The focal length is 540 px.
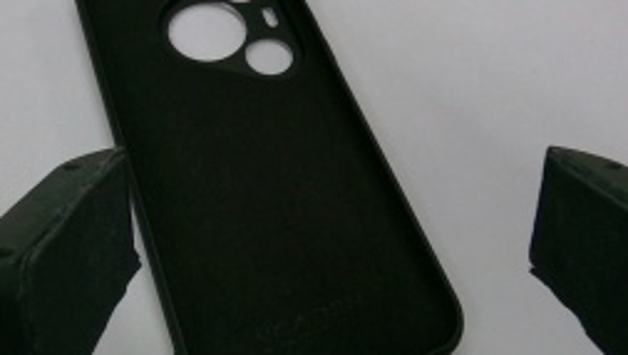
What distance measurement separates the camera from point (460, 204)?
0.18m

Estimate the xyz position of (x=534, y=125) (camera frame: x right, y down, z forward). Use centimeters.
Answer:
(8.0, -1.9, 19.8)

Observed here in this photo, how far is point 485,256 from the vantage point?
0.17m

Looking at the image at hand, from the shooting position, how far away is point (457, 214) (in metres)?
0.18

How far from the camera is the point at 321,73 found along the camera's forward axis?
0.19 meters

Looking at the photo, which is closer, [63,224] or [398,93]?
[63,224]

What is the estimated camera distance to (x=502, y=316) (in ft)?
0.54

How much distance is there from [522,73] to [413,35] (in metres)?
0.04

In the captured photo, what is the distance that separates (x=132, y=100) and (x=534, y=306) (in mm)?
143

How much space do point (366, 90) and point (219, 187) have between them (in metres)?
0.07

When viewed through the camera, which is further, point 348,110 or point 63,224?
point 348,110

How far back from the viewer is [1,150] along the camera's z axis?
0.16m

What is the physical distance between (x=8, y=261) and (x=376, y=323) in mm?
114

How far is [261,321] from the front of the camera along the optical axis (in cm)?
15.4

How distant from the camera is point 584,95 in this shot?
208 millimetres

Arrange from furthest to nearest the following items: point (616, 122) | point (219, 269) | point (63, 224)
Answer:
point (616, 122)
point (219, 269)
point (63, 224)

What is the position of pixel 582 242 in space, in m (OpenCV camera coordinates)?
(0.043, 0.010, 0.089)
